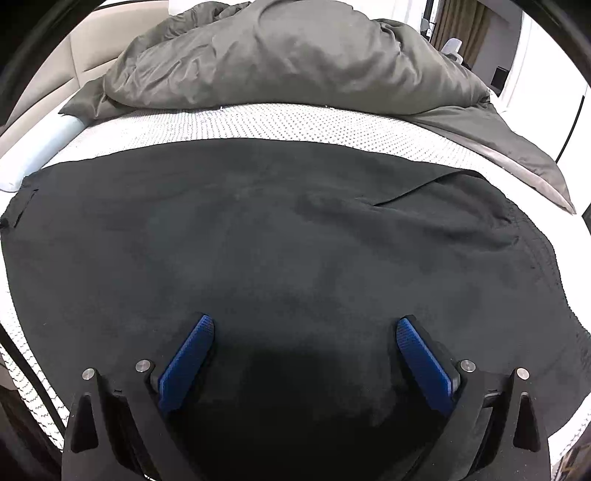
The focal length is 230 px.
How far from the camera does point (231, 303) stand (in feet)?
0.378

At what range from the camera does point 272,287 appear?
121 mm

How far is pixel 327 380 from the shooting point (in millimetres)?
93

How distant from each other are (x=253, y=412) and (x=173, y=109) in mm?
638

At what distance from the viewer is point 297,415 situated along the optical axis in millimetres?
82

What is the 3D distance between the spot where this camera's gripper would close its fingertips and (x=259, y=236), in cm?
5.4

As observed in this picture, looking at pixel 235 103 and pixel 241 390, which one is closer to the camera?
pixel 241 390

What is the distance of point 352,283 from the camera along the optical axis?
0.123 m

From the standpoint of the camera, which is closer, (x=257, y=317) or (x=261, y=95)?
(x=257, y=317)

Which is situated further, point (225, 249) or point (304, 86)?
point (304, 86)

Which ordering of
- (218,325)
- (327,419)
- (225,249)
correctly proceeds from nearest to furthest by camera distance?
(327,419) < (218,325) < (225,249)

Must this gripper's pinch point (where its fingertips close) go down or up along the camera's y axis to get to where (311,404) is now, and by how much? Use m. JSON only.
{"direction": "down", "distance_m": 0.032}

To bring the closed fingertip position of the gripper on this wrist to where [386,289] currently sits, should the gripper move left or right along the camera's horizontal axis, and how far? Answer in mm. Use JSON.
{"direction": "right", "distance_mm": 48}

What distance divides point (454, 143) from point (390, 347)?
0.558 metres

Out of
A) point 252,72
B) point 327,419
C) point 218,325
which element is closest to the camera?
point 327,419

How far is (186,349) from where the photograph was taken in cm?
7.6

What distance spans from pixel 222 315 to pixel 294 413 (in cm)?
6.1

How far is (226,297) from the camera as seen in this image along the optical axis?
4.62 inches

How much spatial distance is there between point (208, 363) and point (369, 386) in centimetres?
7.8

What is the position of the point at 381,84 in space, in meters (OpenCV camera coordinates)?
(0.178, -0.360, 0.370)

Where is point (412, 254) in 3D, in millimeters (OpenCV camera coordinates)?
(71, 2, 132)

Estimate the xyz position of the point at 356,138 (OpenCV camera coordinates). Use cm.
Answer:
(9.5, -18.6, 33.7)

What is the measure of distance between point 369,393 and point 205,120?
1.559 ft

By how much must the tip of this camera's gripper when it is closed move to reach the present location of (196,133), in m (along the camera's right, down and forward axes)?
(-0.174, -0.235, 0.190)

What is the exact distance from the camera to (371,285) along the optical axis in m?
0.121

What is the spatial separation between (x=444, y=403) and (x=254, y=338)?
8.9 cm

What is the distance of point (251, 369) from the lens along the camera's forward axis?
0.313ft
